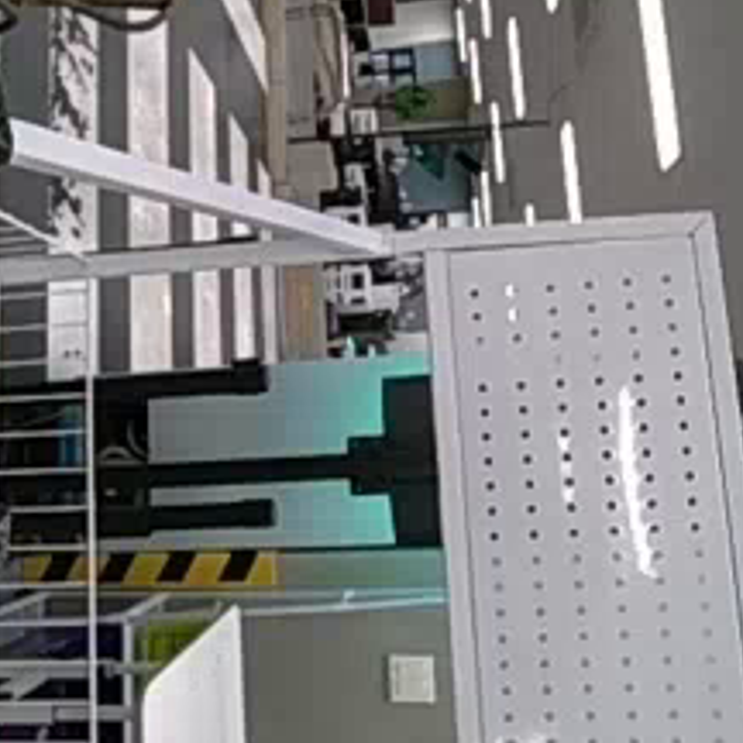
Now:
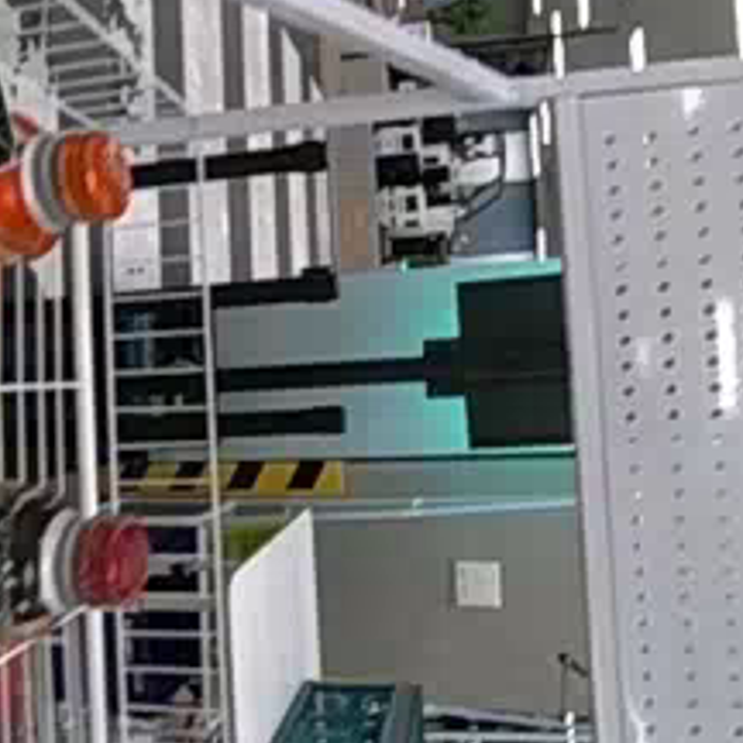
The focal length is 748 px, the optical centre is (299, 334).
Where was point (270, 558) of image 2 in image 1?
[194, 659]
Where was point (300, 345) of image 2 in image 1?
[235, 432]
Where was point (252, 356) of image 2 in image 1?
[184, 450]
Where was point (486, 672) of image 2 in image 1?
out of view
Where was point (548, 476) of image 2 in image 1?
hidden
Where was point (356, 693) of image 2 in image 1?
out of view
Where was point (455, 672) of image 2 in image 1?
out of view
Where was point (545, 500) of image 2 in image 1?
hidden
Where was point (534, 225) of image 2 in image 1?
hidden
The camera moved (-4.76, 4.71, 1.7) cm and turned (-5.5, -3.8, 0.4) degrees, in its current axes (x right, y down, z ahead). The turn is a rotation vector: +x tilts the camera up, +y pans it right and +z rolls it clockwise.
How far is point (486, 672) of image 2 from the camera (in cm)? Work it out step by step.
Same point in image 1: out of view, so can't triangulate
Depth by eye ≈ 203.4 cm
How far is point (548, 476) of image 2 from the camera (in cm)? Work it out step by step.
Same point in image 1: hidden, so can't triangulate
Depth by eye ≈ 205.1 cm
